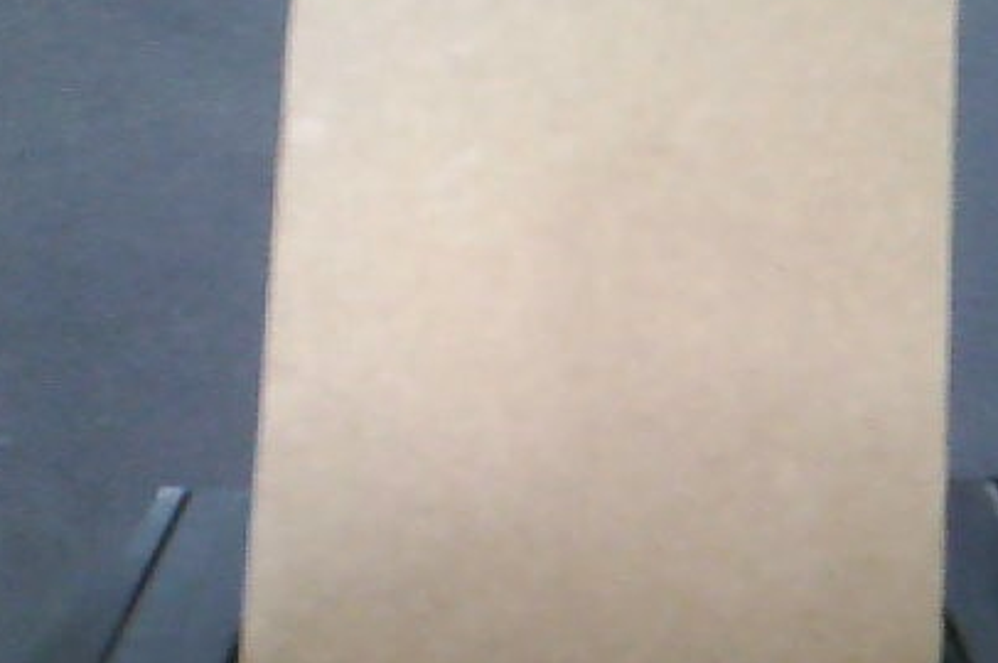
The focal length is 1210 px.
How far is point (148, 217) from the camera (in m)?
0.666
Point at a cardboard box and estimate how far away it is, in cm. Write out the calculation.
Location: (610, 251)
Edge pixels: (270, 266), (949, 283)
Span in the image = sqrt((949 - 270)^2 + (283 - 266)^2) = 679 px
Real span ≈ 4.8 cm
Depth = focal length * real span / span in the image = 1210 * 4.8 / 679 = 8.6 cm
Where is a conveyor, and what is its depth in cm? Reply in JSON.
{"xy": [11, 229], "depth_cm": 66.2}
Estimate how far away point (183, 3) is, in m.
0.840
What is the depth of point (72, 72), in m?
0.781
